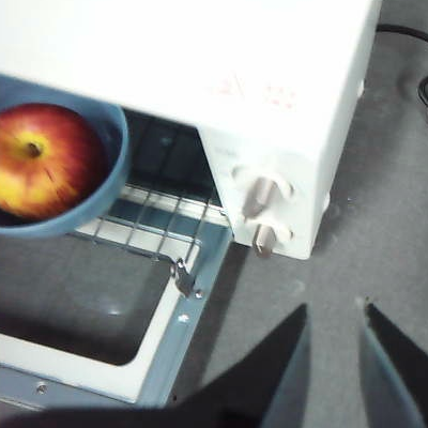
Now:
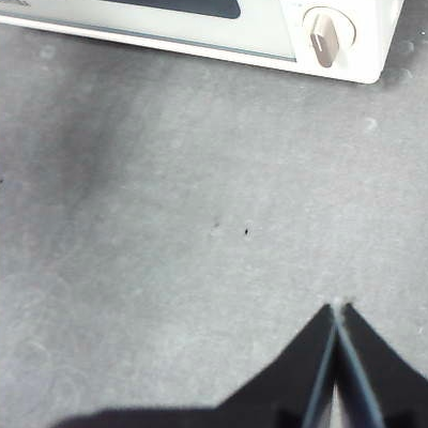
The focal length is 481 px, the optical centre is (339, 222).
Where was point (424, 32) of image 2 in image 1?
[349, 198]
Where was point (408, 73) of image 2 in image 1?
[334, 237]
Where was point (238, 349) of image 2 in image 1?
out of view
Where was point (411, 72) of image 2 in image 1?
[337, 236]
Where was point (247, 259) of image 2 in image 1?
out of view
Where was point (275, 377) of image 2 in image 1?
on the gripper
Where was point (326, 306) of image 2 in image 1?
on the gripper
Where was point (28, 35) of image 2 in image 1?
out of view
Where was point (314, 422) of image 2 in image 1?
on the gripper
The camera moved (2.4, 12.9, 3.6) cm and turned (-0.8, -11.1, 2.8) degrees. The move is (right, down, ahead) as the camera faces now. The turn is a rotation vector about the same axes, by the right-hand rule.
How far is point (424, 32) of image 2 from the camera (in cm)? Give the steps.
Match in image 1: (349, 198)
Lens distortion: small
Without the rotation = (349, 198) rotated by (0.8, 11.1, -2.8) degrees = (442, 188)
Shift in y = 188 - 32 = 156 px
Pixels from centre = 188 - 222 = -34 px
Depth = (focal length * move down - pixels from centre * move ahead) / shift = (481 * 12.9 - (-34) * 3.6) / 156 = (6204.9 - (-122.4)) / 156 = 6327.3 / 156 = 40.6 cm
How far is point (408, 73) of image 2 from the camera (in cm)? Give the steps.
Match in image 1: (334, 237)
Lens distortion: small
Without the rotation = (334, 237) rotated by (0.8, 11.1, -2.8) degrees = (429, 228)
Shift in y = 228 - 73 = 155 px
Pixels from centre = 228 - 222 = 6 px
Depth = (focal length * move down - pixels from centre * move ahead) / shift = (481 * 12.9 - 6 * 3.6) / 155 = (6204.9 - 21.6) / 155 = 6183.3 / 155 = 39.9 cm
